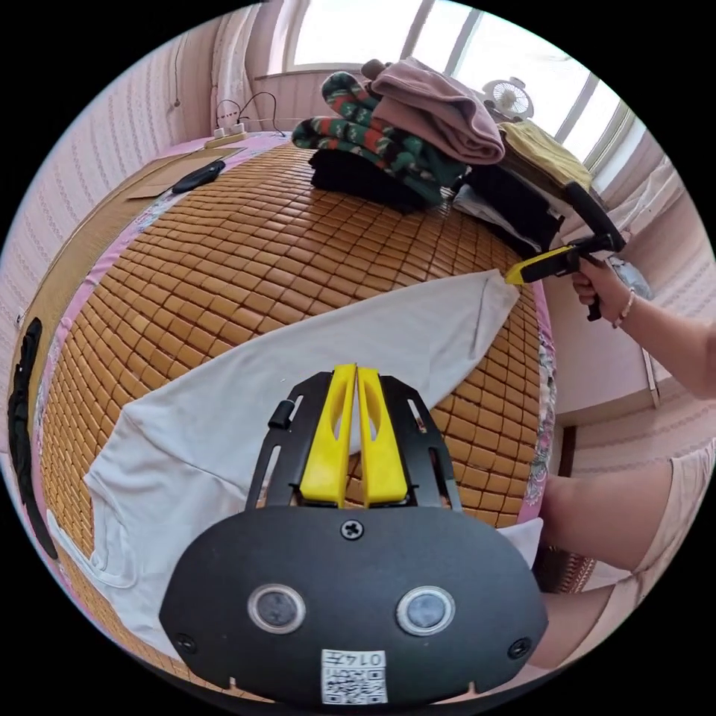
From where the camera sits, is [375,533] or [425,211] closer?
[375,533]

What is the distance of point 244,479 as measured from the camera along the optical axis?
0.17 metres

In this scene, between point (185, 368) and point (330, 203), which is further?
point (330, 203)

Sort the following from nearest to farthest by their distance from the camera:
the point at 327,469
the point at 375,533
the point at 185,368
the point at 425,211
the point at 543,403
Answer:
1. the point at 375,533
2. the point at 327,469
3. the point at 185,368
4. the point at 543,403
5. the point at 425,211

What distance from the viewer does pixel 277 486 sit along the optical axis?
5.9 centimetres

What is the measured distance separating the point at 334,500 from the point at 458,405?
209 mm

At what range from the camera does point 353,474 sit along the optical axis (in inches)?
7.57

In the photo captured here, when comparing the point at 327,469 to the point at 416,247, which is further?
the point at 416,247

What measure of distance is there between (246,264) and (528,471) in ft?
1.64

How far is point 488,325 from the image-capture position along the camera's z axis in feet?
0.92

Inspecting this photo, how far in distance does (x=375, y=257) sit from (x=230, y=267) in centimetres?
21.4

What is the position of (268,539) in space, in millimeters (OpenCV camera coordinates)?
(-25, 46, 41)

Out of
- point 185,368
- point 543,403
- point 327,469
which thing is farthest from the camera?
point 543,403

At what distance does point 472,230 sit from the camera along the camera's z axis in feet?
1.24

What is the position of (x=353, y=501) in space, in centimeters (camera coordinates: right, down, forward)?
(-0.7, 13.4, 18.1)

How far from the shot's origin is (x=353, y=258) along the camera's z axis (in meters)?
0.28

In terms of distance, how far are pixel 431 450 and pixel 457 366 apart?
0.644ft

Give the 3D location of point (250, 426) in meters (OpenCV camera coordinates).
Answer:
(-0.109, 0.061, 0.186)

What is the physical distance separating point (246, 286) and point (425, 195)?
14.11 inches

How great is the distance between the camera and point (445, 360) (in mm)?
245

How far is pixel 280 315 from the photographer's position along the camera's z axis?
9.19 inches

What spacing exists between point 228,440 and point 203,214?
0.43 meters

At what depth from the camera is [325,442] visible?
76 mm
